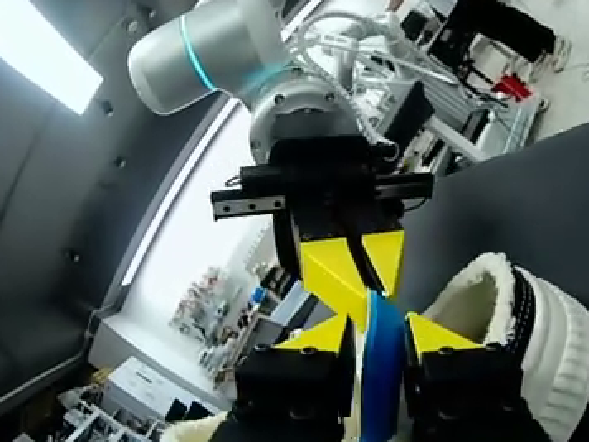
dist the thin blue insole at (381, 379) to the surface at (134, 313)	5.04 m
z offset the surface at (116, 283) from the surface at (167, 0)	1.56 m
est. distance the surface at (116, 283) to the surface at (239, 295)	1.72 m
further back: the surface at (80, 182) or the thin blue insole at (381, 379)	the surface at (80, 182)
